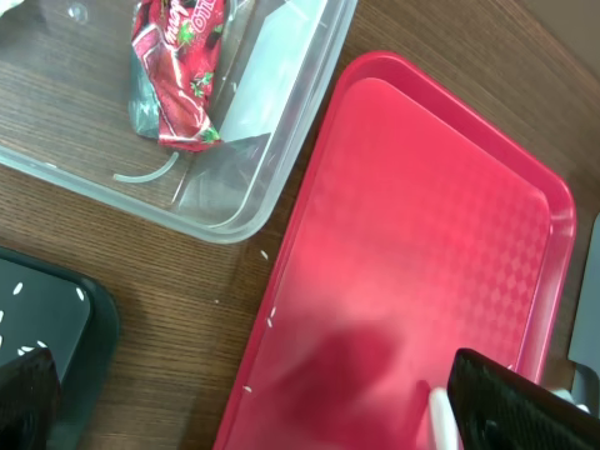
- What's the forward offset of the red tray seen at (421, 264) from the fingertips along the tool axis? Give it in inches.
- 7.9 in or so.
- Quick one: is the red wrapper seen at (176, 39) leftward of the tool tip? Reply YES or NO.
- YES
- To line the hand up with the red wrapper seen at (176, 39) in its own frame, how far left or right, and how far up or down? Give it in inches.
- Move the gripper 1.5 in left and 2.7 in up.
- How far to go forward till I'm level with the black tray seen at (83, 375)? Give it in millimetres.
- Around 84 mm to go.
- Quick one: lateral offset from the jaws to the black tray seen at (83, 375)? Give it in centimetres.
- Probably 9.0 cm left.
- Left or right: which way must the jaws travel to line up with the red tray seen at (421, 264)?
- From what I can see, right.
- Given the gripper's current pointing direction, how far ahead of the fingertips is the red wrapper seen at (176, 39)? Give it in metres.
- Around 0.150 m forward.
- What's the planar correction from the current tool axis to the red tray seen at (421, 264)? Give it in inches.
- The alignment correction needed for the red tray seen at (421, 264) in the tool frame is 5.1 in right and 3.7 in down.
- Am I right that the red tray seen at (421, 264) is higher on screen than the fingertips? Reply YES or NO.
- YES.
